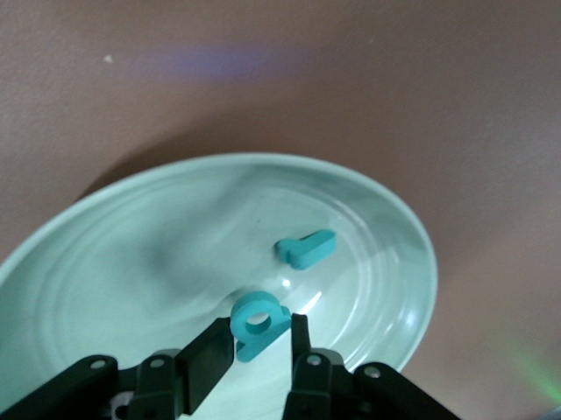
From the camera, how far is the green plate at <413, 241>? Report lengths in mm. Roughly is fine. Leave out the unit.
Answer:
151
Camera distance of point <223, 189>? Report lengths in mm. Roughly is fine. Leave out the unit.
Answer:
132
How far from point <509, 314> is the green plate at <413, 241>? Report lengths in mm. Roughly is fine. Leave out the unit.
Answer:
156
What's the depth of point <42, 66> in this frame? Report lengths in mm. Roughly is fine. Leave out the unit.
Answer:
102
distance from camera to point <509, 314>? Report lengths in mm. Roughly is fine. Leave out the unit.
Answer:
245
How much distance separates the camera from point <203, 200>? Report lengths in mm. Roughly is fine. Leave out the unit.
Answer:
134
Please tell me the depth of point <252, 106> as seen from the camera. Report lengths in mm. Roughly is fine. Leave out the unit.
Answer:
124
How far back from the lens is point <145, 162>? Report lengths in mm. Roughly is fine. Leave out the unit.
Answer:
124
